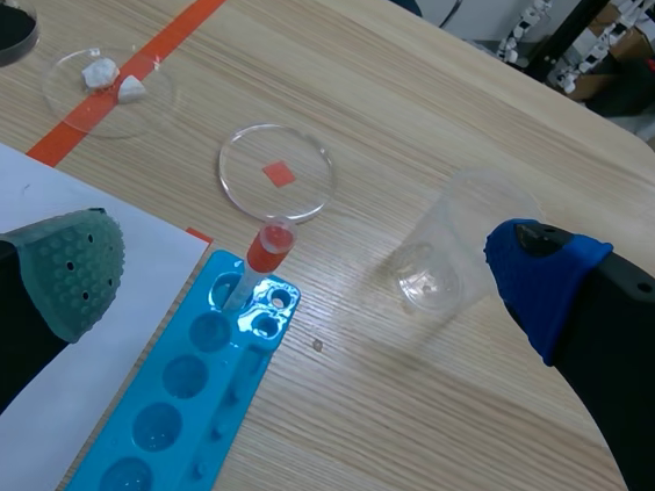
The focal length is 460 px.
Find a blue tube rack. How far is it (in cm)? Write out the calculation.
Position in the image: (192, 397)
Edge pixels: (138, 369), (237, 432)
Span in the image = sqrt((237 - 138)^2 + (432 - 369)^2) = 117 px
Physical span ≈ 5.4 cm
Depth = focal length * physical span / span in the image = 460 * 5.4 / 117 = 21.2 cm
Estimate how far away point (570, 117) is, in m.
0.499
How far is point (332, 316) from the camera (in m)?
0.298
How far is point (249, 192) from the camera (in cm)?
32.3
